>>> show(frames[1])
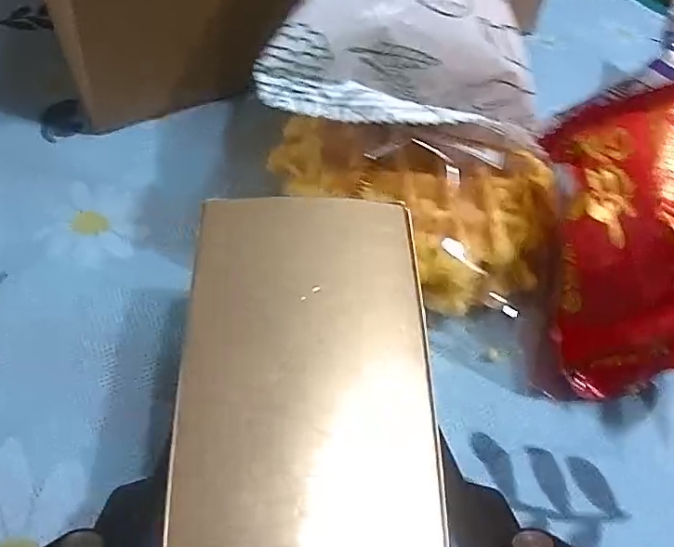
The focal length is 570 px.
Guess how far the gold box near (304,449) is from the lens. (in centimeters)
8.9
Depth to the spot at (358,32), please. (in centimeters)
12.1
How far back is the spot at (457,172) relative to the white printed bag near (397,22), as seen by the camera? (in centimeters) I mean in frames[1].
2.8
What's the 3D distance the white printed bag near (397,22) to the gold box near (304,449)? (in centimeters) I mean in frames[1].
9.6
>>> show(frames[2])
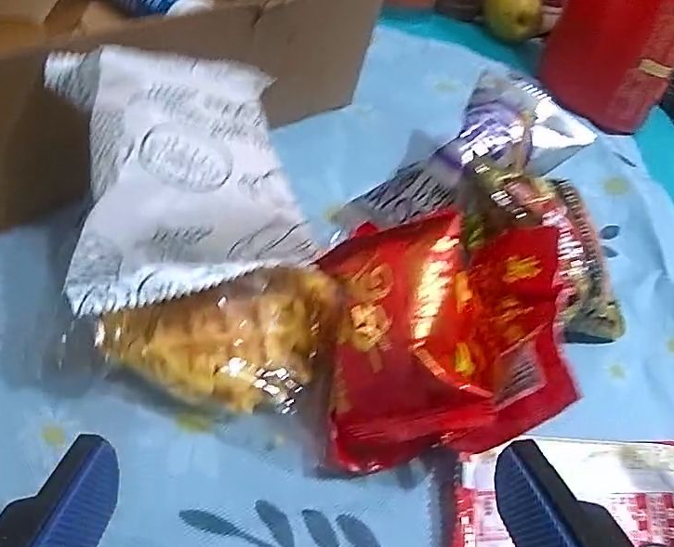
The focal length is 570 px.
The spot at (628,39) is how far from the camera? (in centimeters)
33.7
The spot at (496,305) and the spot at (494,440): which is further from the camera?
spot at (496,305)
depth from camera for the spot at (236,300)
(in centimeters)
18.4
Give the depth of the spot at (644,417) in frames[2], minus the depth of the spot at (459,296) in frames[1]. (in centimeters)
8.0
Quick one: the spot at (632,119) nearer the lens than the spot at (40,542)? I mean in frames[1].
Nope.
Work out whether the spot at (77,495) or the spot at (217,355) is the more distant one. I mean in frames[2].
spot at (217,355)
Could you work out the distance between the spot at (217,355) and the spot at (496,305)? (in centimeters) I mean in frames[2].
10.2
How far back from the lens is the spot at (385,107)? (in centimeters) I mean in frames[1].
13.1
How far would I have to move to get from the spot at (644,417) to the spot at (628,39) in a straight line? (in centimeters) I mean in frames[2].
26.1
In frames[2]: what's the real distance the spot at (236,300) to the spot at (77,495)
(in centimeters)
10.1
